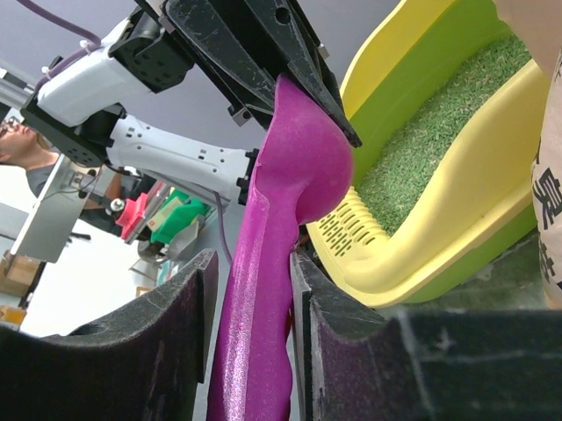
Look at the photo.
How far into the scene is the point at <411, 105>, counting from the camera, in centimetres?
approximately 53.0 centimetres
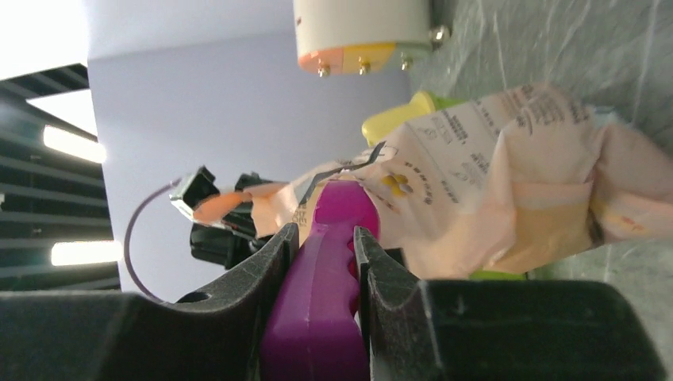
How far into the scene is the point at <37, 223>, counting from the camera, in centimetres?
approximately 210.8 centimetres
